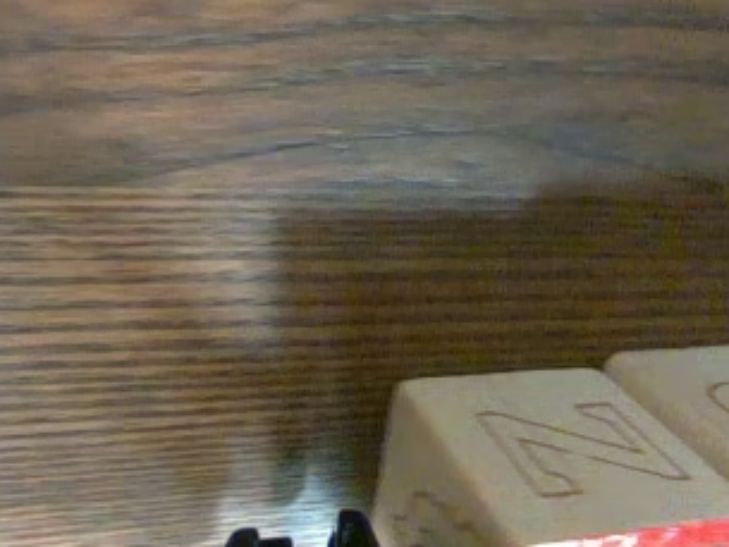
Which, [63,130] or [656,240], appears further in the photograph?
[656,240]

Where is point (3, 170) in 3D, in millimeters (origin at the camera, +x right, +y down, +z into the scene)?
(-36, -10, 74)

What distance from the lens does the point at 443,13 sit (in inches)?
3.26

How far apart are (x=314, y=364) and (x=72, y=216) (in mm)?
34

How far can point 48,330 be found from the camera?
0.268 ft

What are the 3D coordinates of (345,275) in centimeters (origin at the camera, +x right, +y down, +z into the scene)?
(-0.3, 0.0, 9.1)

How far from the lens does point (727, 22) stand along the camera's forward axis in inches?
3.73

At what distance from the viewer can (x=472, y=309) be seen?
9.9cm

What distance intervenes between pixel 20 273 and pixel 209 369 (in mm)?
24

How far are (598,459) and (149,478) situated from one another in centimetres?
5.3

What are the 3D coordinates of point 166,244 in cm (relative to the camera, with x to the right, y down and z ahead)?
(-2.2, -0.3, 8.3)

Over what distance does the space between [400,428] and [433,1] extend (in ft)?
0.163

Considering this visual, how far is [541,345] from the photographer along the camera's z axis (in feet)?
0.345

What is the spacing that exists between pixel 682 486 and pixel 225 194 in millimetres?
58

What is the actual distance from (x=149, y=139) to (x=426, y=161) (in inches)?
1.22

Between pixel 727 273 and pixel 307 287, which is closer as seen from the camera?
pixel 307 287

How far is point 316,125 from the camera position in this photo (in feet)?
0.272

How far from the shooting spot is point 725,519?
0.082 metres

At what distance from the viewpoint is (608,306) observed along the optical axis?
0.106 m

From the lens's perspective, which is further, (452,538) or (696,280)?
(696,280)

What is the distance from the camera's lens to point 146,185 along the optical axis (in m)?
0.079
